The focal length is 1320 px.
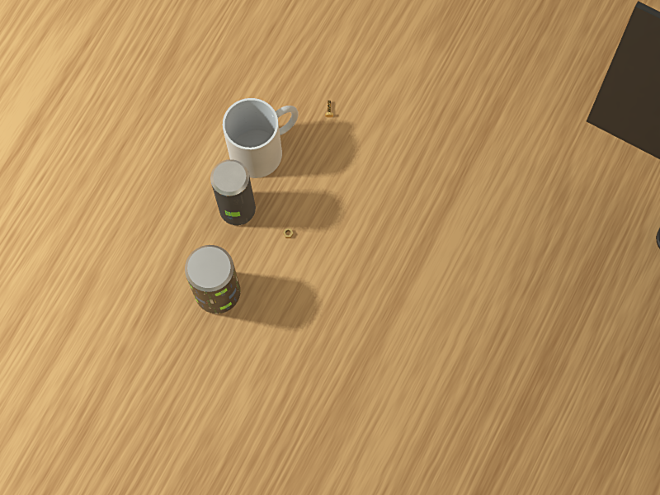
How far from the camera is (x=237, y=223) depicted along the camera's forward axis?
74.87 inches

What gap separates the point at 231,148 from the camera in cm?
185.6

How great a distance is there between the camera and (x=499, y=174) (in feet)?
6.338

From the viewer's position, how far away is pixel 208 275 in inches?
69.43

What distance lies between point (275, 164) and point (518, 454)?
1.771 ft

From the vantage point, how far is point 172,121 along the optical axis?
1966 mm

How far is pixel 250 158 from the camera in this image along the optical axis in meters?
1.864

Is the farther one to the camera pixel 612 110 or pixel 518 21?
pixel 518 21

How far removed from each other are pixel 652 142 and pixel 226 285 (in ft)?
2.002

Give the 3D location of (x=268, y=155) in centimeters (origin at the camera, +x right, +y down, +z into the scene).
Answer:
(-8.7, -13.1, 187.3)

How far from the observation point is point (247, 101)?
73.05 inches

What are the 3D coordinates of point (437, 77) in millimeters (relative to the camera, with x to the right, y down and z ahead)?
(162, -256, 1981)

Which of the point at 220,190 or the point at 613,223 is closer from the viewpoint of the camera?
the point at 220,190

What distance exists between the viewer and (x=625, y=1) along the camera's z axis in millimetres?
2016

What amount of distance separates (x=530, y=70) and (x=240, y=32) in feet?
1.451

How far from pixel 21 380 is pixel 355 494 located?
494 mm
